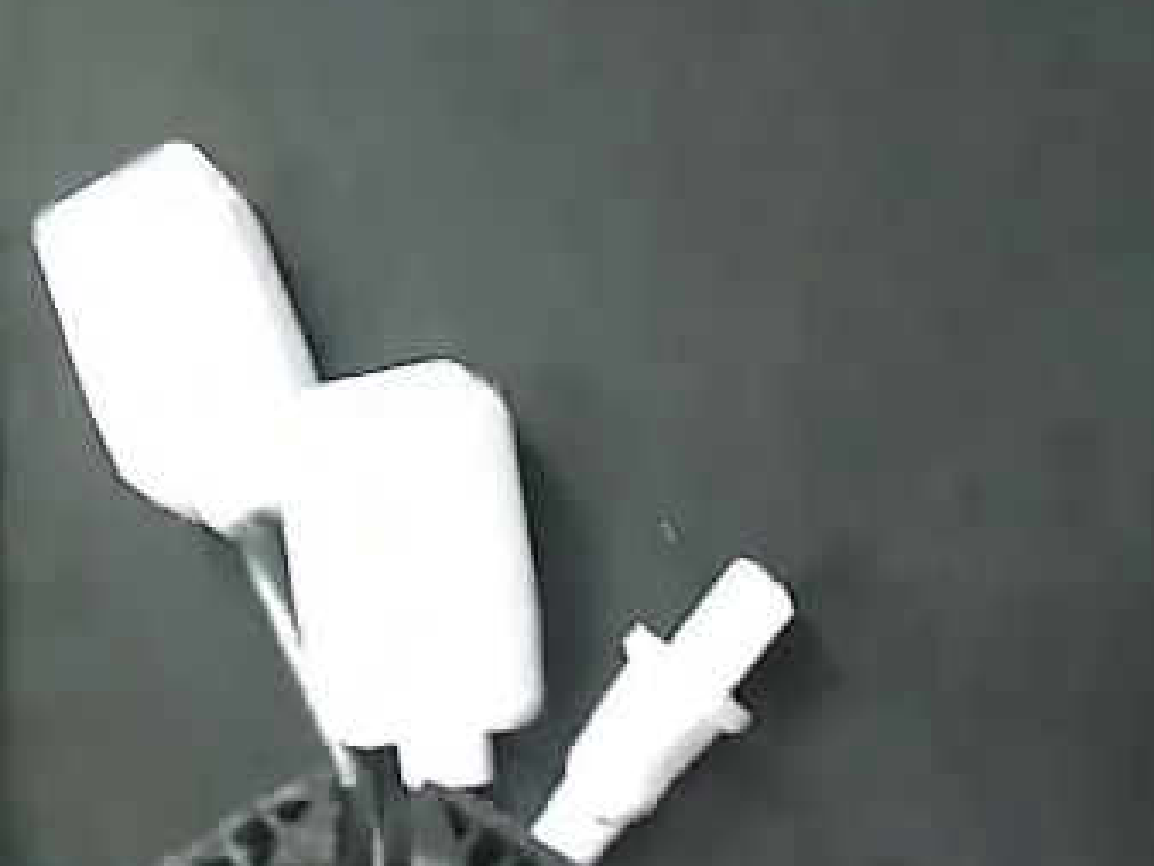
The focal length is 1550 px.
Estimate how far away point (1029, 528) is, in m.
0.211
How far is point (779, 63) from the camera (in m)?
0.230
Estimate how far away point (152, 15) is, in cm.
26.6
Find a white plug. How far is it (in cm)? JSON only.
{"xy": [666, 710], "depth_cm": 21.3}
